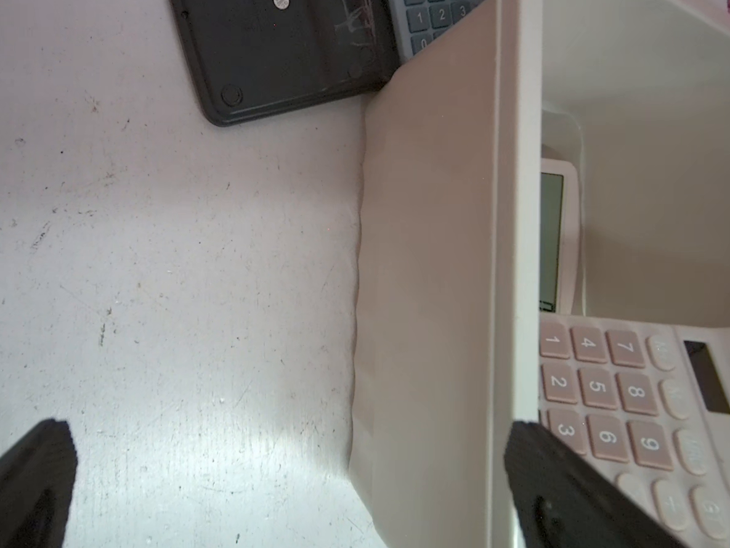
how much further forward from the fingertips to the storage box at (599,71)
About 20 cm, forward only.
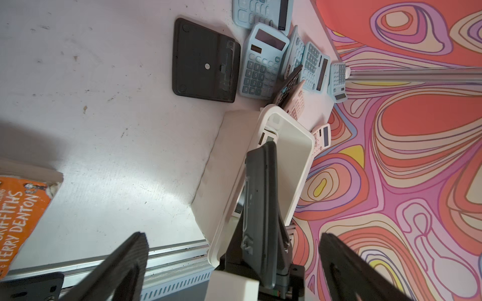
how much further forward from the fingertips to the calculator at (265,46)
About 38 cm, forward only.
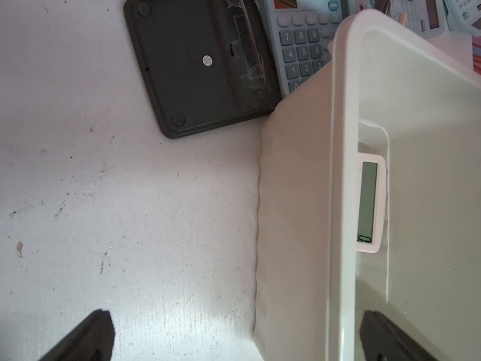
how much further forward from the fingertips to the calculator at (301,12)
About 27 cm, forward only.
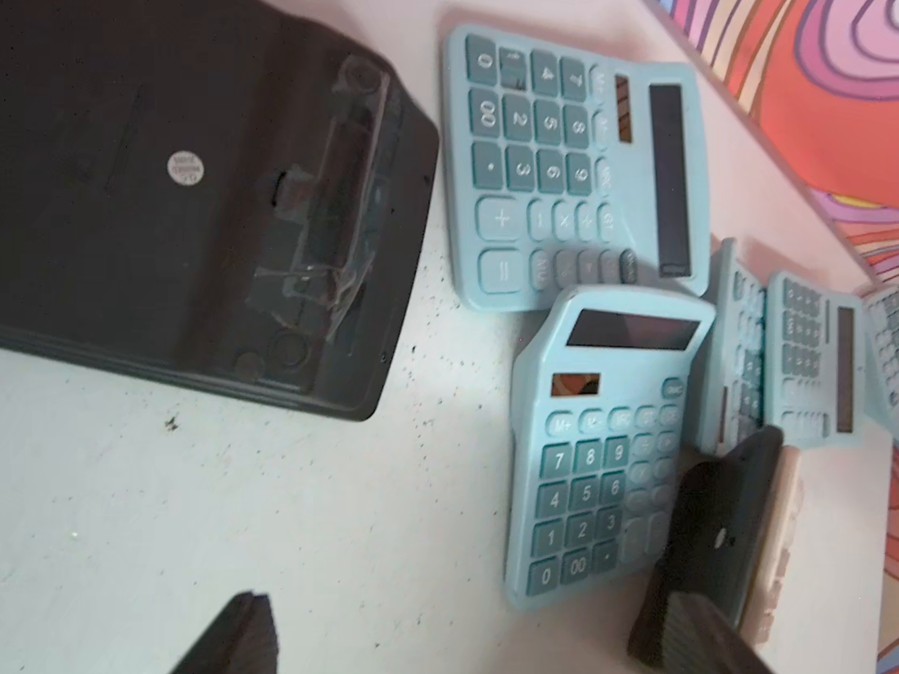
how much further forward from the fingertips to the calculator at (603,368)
About 16 cm, forward only.
